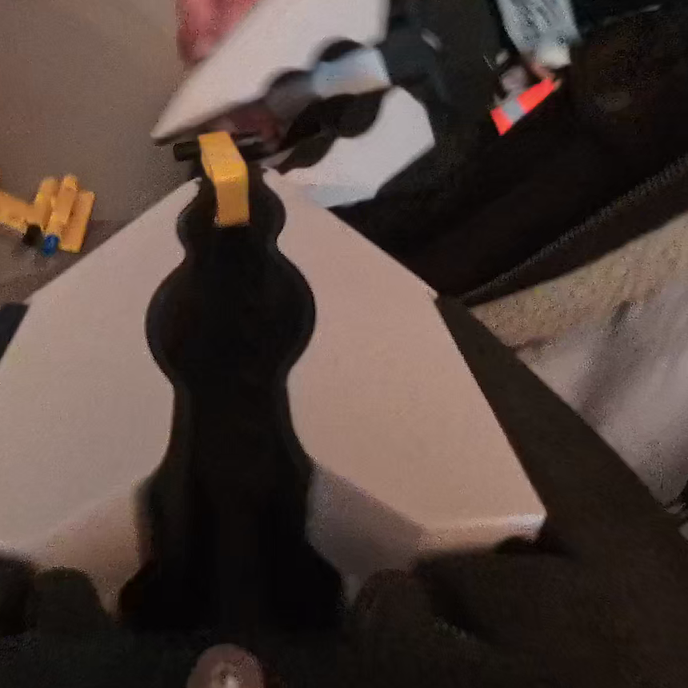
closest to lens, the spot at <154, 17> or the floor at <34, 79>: floor at <34, 79>
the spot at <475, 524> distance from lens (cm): 7.2
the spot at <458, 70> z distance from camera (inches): 9.2
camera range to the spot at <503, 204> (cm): 32.9
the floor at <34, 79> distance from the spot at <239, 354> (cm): 18.5
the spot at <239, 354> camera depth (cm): 25.0
